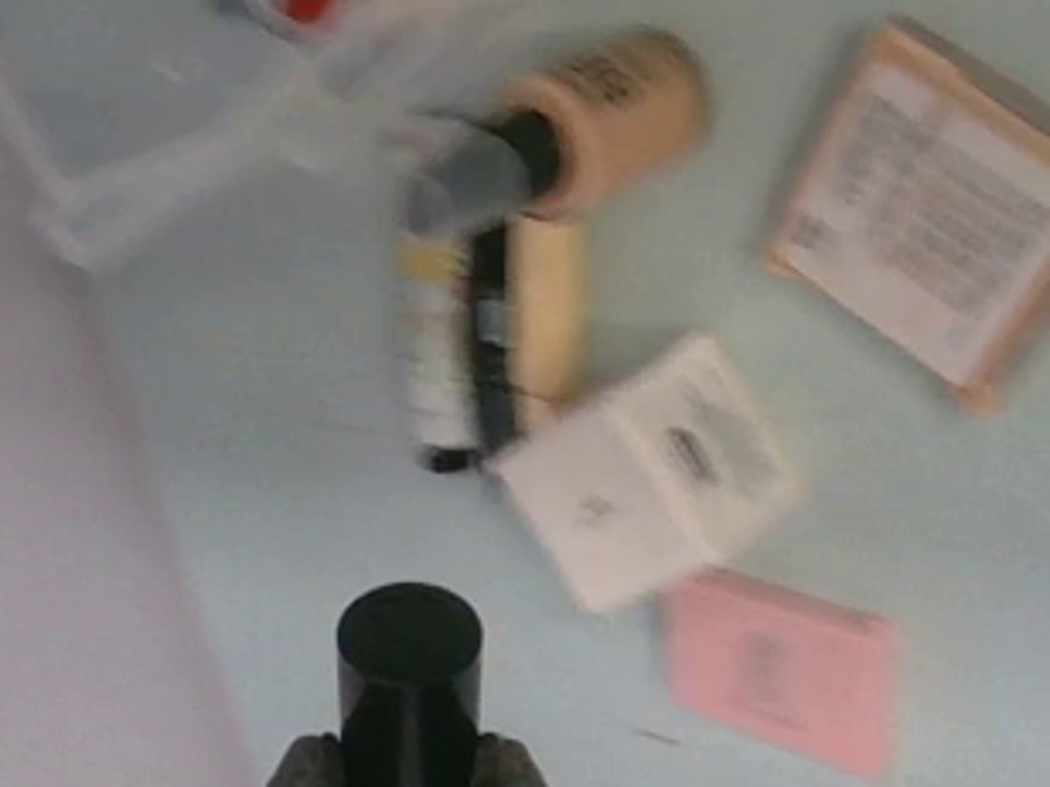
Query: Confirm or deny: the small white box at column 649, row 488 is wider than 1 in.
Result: Yes
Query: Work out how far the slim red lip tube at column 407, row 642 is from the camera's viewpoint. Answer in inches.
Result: 5.1 in
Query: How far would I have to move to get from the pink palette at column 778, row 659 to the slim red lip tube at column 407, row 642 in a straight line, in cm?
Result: 33.4 cm
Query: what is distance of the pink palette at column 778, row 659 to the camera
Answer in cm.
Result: 44.6 cm
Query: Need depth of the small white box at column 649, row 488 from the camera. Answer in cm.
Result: 39.8 cm
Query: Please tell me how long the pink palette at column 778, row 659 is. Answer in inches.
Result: 3.0 in
